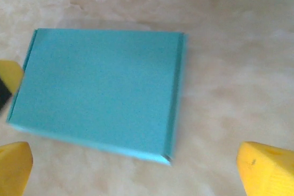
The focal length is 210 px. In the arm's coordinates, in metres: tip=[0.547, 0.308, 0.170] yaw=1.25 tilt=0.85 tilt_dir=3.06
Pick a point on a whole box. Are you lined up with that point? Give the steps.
Whole box: pixel (101, 92)
Where the gripper would land, going straight down: (165, 153)
Error right in the picture ≈ -0.066 m
Error up in the picture ≈ 0.062 m
Picture right, in the arm's axes = (cos(yaw), sin(yaw)) = (cos(1.25), sin(1.25)) = (0.315, 0.949)
Picture up, in the arm's axes = (-sin(yaw), cos(yaw)) = (-0.949, 0.315)
Move = error right × picture right + error up × picture up = -0.066 × (0.315, 0.949) + 0.062 × (-0.949, 0.315) = (-0.080, -0.043) m
Target = tip + move = (0.547, 0.308) + (-0.080, -0.043) = (0.467, 0.265) m
Length of the move = √((-0.080)² + (-0.043)²) = 0.091 m
Lined up (within 0.02 m)? 0.091 ≥ 0.02, so no
